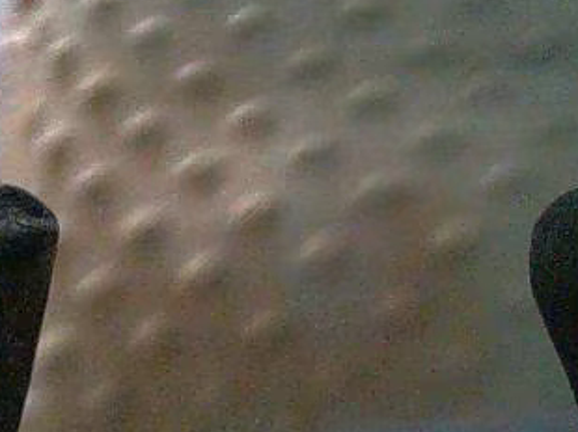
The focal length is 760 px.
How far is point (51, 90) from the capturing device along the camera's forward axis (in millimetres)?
169

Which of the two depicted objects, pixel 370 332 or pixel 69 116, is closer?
pixel 370 332

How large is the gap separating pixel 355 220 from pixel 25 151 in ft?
0.254

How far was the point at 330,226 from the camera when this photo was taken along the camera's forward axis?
135 mm

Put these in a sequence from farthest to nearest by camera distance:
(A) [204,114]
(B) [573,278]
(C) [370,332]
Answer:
(A) [204,114] → (C) [370,332] → (B) [573,278]

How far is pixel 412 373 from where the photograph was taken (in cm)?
12.6

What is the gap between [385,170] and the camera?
13.8cm

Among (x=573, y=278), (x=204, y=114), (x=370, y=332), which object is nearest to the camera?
(x=573, y=278)

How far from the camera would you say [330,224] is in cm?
13.5

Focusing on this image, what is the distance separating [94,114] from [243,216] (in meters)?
0.045

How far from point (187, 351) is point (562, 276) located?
0.065m

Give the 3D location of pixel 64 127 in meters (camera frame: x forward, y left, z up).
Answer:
(0.163, 0.048, 0.019)

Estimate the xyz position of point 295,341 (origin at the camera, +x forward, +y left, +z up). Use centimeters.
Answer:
(13.0, -0.1, -2.1)

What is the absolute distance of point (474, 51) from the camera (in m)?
0.148

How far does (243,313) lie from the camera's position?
132 millimetres

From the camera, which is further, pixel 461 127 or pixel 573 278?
pixel 461 127

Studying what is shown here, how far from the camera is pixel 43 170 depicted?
16.0 cm

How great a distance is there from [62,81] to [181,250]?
0.056 m

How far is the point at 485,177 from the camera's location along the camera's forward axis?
135mm

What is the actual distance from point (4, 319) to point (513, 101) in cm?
10.0

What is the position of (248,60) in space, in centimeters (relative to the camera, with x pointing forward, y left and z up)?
(15.5, 0.8, 3.2)

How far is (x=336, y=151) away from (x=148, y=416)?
0.190 ft
